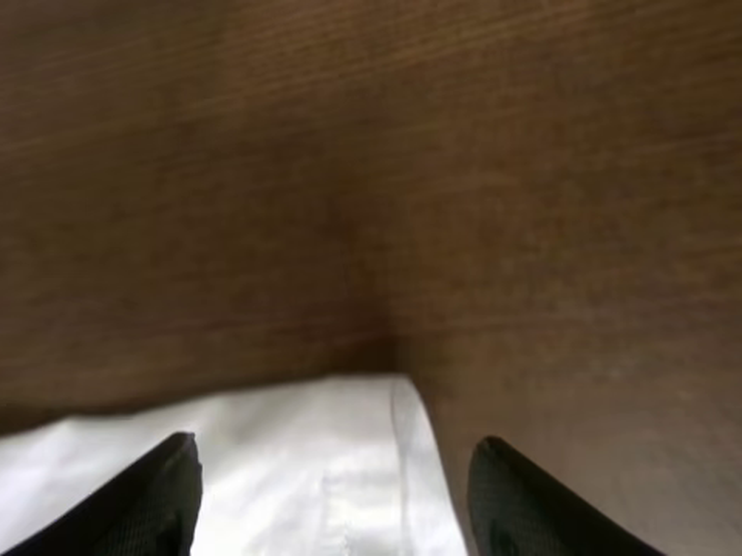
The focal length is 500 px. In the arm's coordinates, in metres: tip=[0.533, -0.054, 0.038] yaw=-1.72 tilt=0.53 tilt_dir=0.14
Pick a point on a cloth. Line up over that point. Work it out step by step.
Cloth: pixel (323, 465)
Going straight down, the gripper lands at: (360, 417)
Error right in the picture ≈ -0.010 m
Error up in the picture ≈ -0.014 m
Picture right, in the arm's axes = (cos(yaw), sin(yaw)) = (cos(-1.72), sin(-1.72)) = (-0.149, -0.989)
Picture up, in the arm's axes = (-sin(yaw), cos(yaw)) = (0.989, -0.149)
Move = error right × picture right + error up × picture up = -0.010 × (-0.149, -0.989) + (-0.014) × (0.989, -0.149) = (-0.012, 0.012) m
New position = tip + move = (0.533, -0.054) + (-0.012, 0.012) = (0.521, -0.042) m
Distance to move = √((-0.012)² + 0.012²) = 0.017 m
Lined up already (within 0.02 m)? 0.017 < 0.02, so yes
